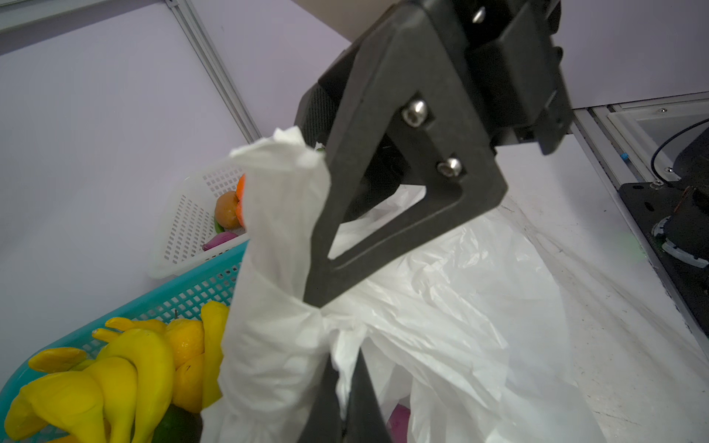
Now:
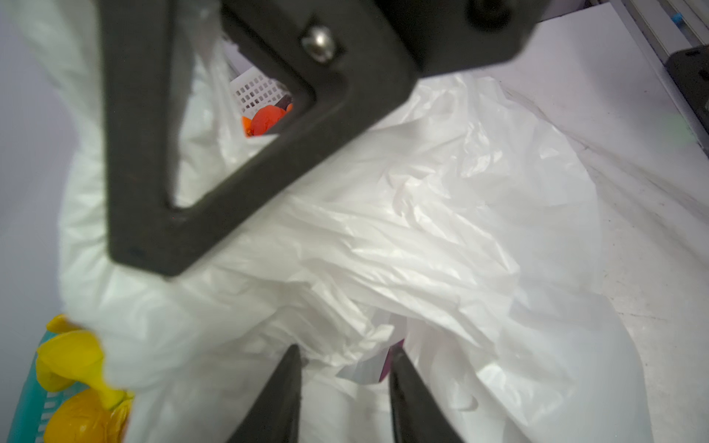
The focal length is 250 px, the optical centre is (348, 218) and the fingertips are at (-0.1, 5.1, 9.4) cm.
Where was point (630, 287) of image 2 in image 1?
[604, 387]
